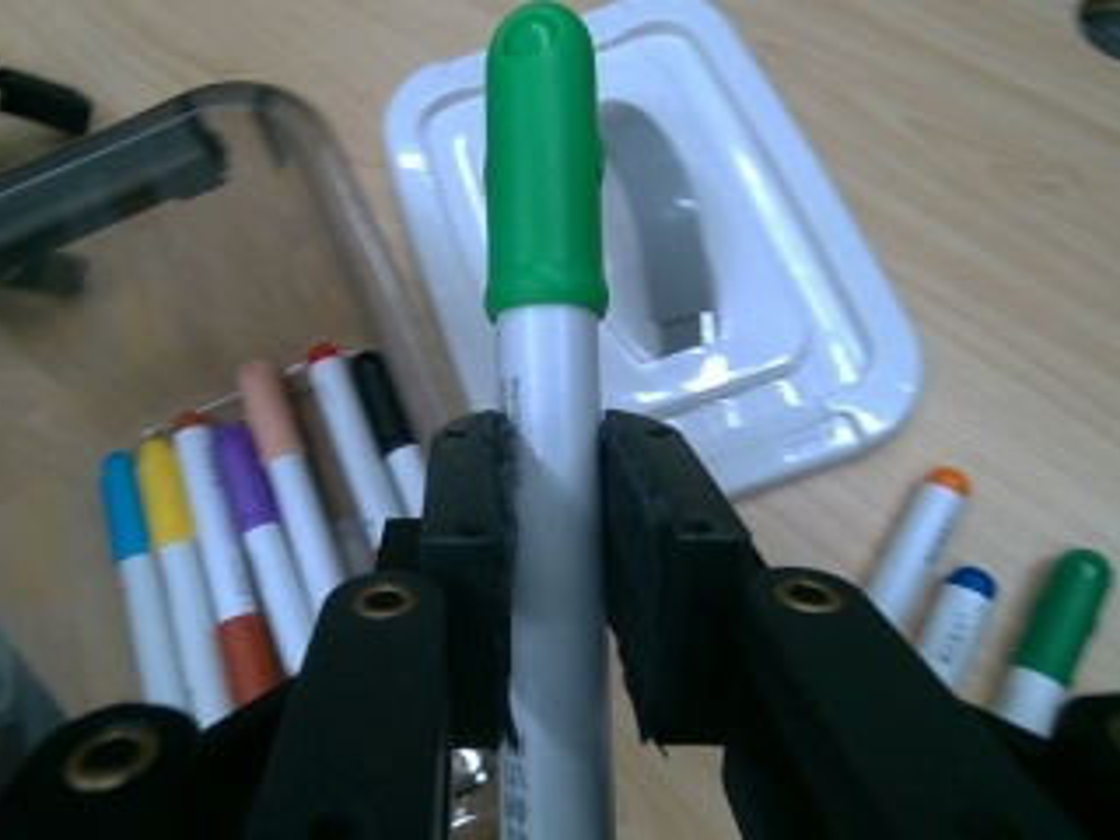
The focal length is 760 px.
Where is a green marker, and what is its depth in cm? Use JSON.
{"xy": [1065, 617], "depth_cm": 24.2}
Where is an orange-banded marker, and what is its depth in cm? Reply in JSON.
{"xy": [246, 638], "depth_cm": 26.7}
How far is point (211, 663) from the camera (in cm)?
26.6
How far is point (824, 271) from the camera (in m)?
0.301
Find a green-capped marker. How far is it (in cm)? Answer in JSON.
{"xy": [544, 159], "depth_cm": 11.9}
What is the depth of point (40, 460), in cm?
30.5
